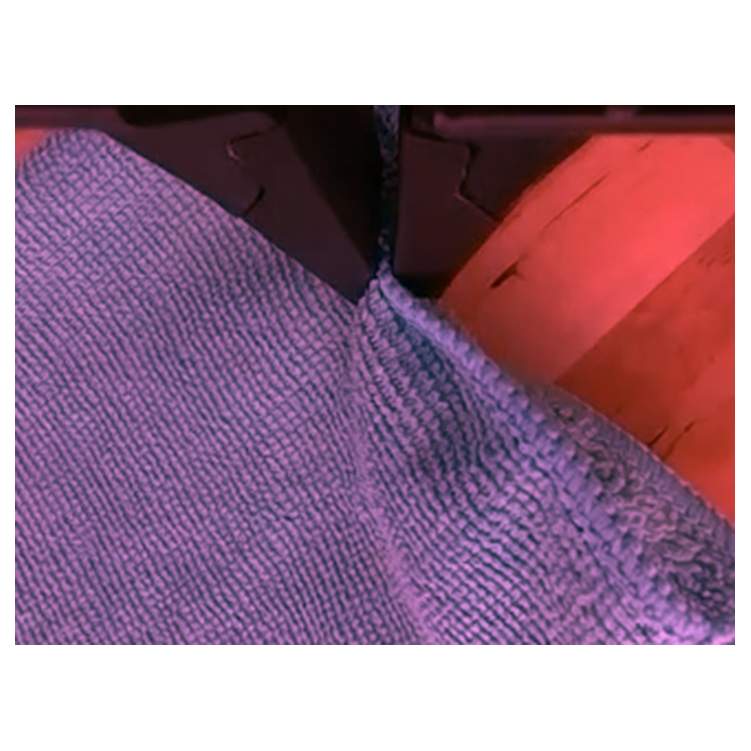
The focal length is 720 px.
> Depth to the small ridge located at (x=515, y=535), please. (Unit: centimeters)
It's about 10.0 cm away.
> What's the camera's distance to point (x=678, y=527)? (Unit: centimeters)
9.5 cm, roughly.
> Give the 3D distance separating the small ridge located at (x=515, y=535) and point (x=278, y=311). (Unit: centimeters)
Just about 5.5 cm.
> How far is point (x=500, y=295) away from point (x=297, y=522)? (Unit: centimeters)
I'd say 5.3 cm.
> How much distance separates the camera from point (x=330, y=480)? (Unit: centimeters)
12.4 cm.
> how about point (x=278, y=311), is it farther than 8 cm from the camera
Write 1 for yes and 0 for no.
1
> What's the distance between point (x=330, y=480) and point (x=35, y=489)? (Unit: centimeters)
Straight line: 6.0 cm.
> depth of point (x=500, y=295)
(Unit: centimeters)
Estimated at 12.2 cm.
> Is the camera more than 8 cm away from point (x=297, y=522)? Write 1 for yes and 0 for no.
1
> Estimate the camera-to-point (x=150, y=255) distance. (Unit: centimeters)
That's 13.2 cm.
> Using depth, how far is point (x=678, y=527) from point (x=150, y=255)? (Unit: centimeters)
I'd say 10.0 cm.
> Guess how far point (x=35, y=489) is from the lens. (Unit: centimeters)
I'd say 14.2 cm.
